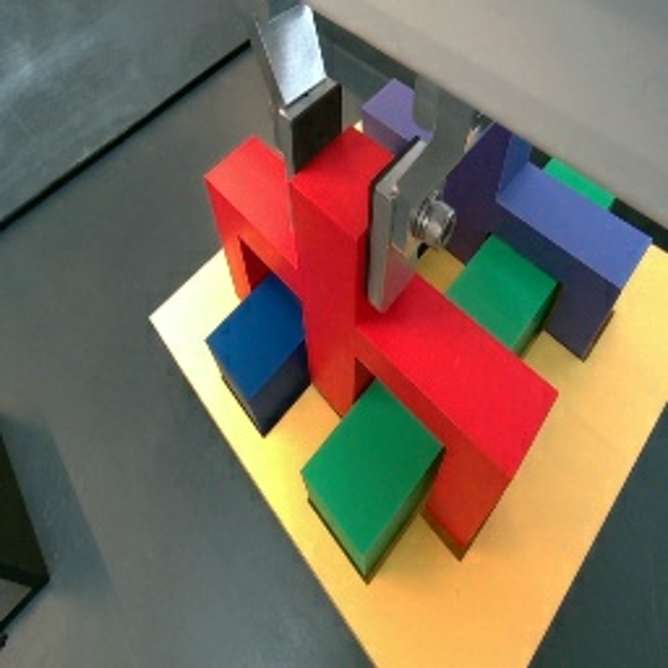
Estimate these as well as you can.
> Tell me how much more distant the spot at (546, 598) is than the spot at (517, 390). (Unit: inches) Round it.
~1 inch
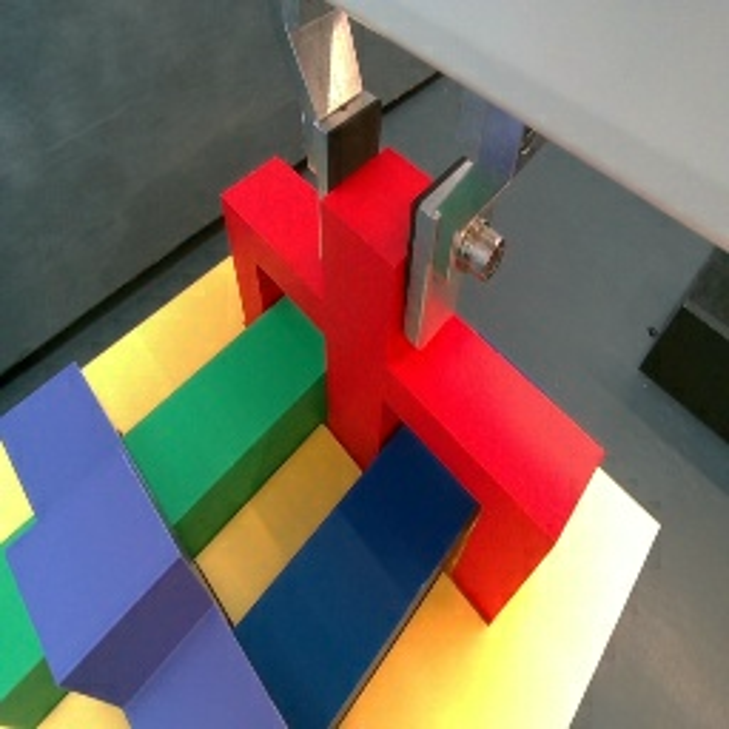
> Tell me how much more distant the spot at (442, 607) is than the spot at (414, 223). (Unit: inches) Round it.
~2 inches
